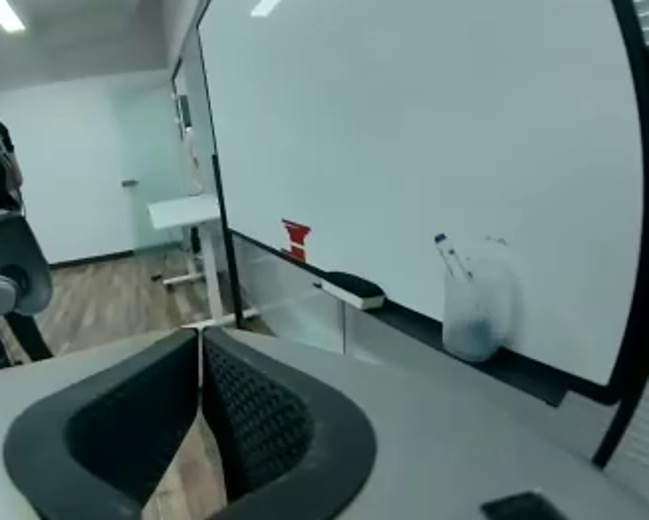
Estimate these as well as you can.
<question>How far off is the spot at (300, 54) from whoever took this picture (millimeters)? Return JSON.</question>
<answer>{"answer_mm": 528}</answer>
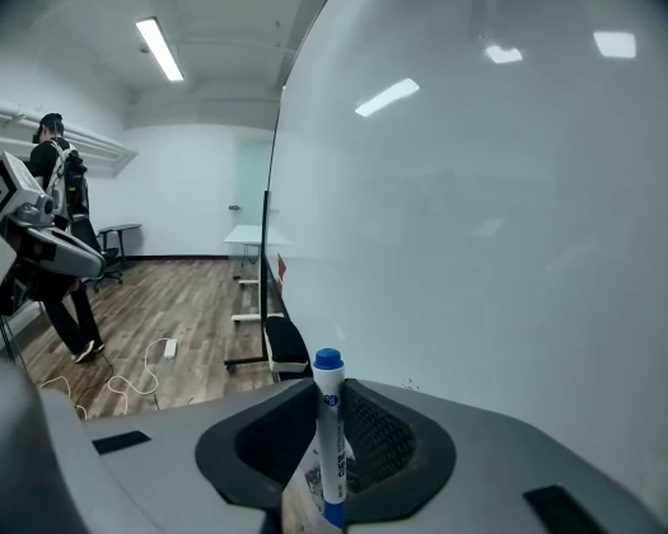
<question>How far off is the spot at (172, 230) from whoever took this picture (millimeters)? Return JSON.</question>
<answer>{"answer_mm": 2748}</answer>
